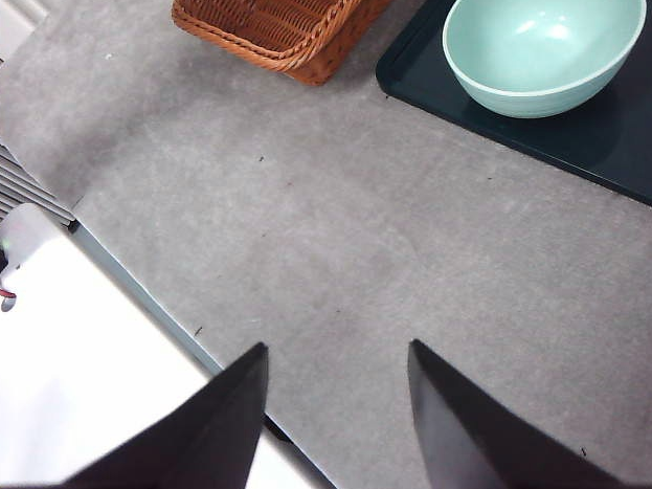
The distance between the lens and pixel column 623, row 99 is 31.8 centimeters.
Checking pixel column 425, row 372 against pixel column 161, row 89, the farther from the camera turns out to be pixel column 161, row 89.
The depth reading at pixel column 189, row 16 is 44.5 centimeters.
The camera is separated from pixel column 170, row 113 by 49.6 centimeters.
